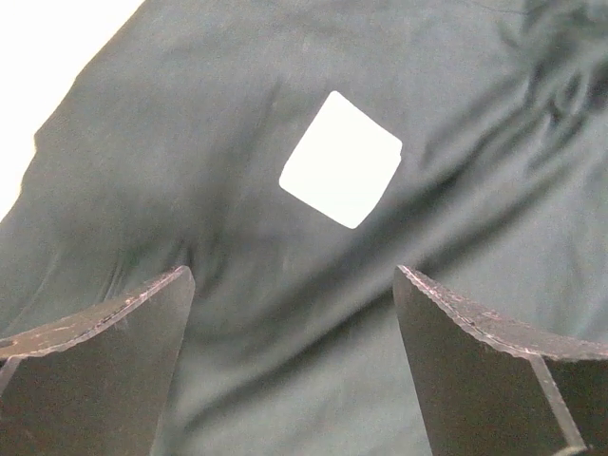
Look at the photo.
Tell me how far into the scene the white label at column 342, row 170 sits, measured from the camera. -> The distance between the camera and the white label at column 342, row 170 comes out to 20.0 cm.
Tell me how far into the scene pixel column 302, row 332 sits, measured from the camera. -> The distance between the camera and pixel column 302, row 332 comes out to 21.7 cm.
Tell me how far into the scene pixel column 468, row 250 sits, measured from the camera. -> The distance between the camera and pixel column 468, row 250 comes out to 23.7 cm.
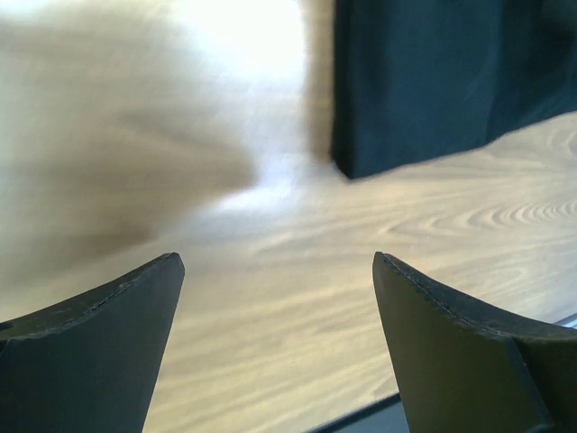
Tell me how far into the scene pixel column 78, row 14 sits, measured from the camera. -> The distance between the camera and pixel column 78, row 14 comes out to 11.9 cm.
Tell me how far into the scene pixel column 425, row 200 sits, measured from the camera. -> The distance between the camera and pixel column 425, row 200 comes out to 25.0 cm.
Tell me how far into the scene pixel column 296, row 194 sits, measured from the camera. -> The distance between the camera and pixel column 296, row 194 comes out to 19.2 cm.
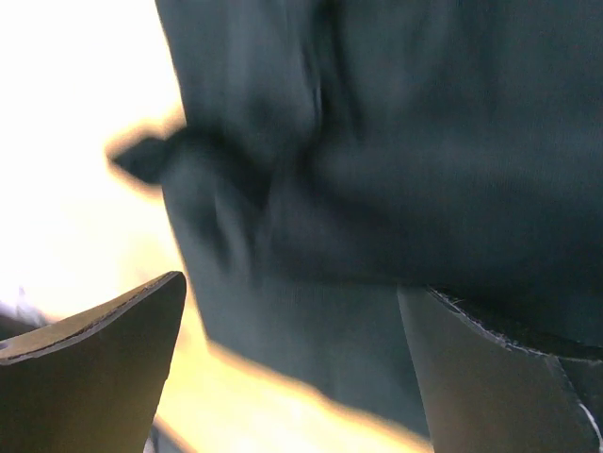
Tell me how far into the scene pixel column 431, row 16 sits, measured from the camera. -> The distance between the camera and pixel column 431, row 16 comes out to 12.5 cm.
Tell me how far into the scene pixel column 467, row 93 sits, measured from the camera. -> The distance between the camera and pixel column 467, row 93 comes out to 12.6 cm.
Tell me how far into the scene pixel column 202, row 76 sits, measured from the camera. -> The distance between the camera and pixel column 202, row 76 comes out to 19.5 cm.
